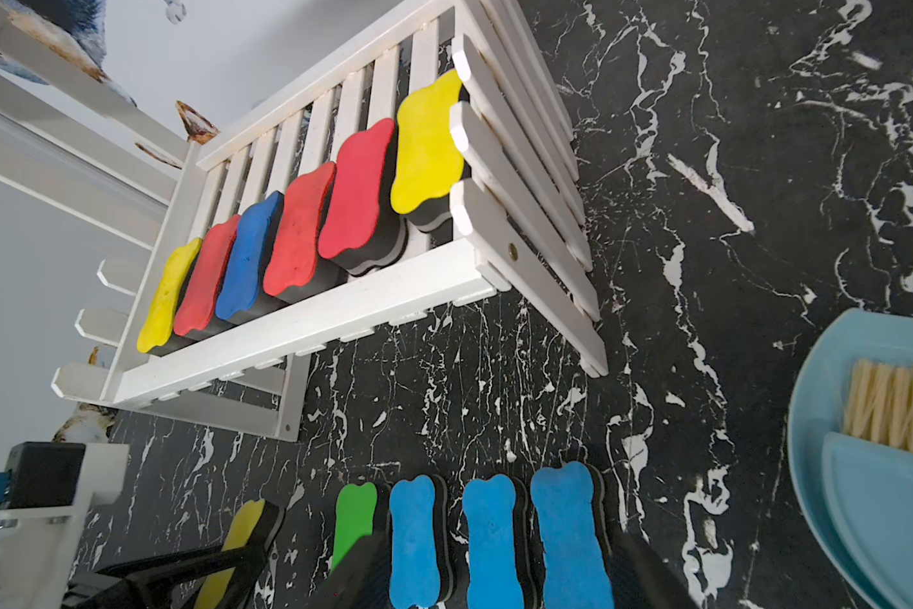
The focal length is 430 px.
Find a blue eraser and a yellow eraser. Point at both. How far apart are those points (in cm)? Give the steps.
Blue eraser: at (577, 589), depth ≈ 22.1 cm
Yellow eraser: at (156, 331), depth ≈ 26.3 cm
Gap across the image ≈ 27.6 cm
Depth gap = 26.3 - 22.1 = 4.2 cm
Total distance = √(gap across the image² + depth gap²) = √(27.6² + 4.2²) = 27.9 cm
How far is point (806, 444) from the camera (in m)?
0.200
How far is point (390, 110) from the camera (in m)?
0.260
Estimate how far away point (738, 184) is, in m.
0.274
